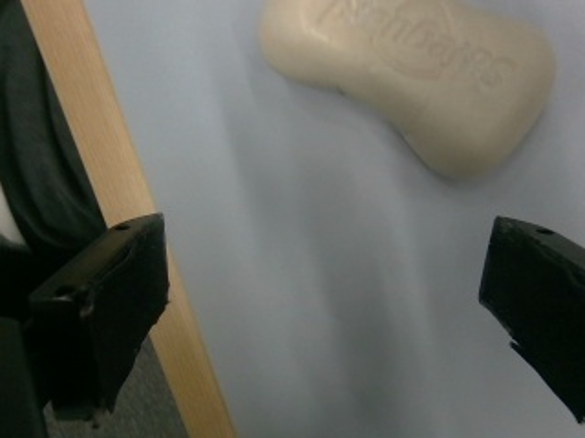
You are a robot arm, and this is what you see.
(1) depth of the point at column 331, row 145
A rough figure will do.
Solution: 15 centimetres.
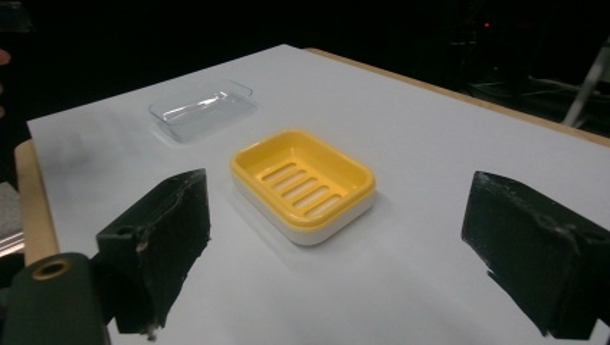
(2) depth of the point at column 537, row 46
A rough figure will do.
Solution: 149 centimetres.
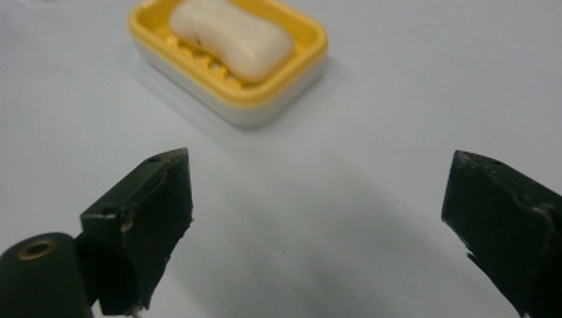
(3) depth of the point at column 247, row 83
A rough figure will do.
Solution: 22 centimetres.
